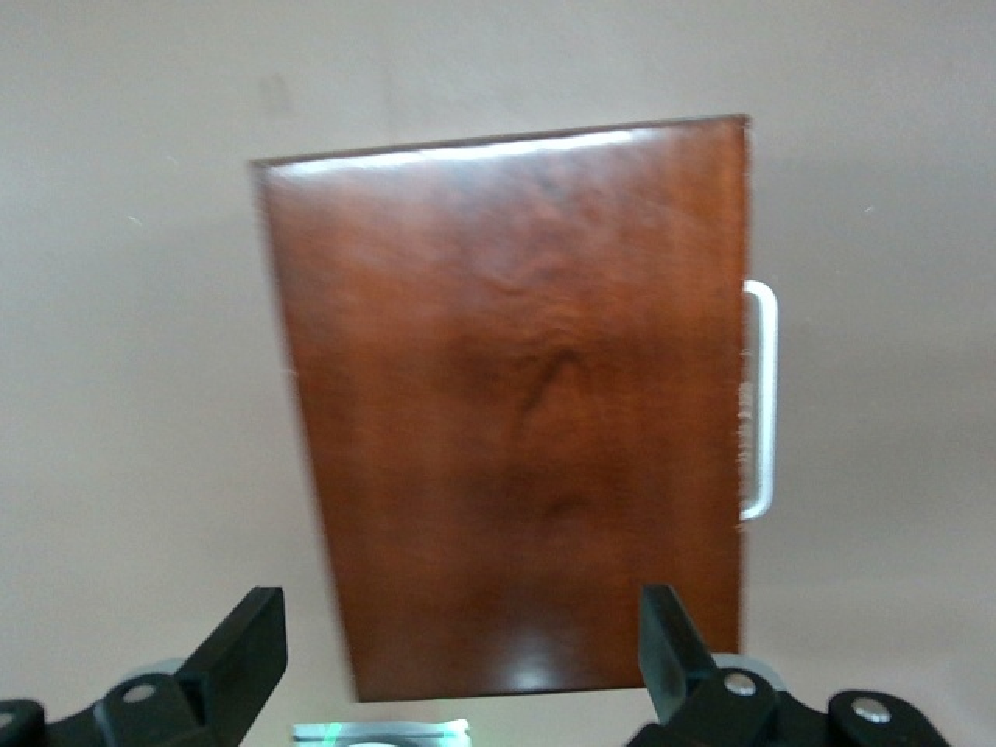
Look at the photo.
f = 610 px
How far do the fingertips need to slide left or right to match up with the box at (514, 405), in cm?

1.6 centimetres right to line up with the box at (514, 405).

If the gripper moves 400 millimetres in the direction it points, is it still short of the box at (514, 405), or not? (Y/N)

N

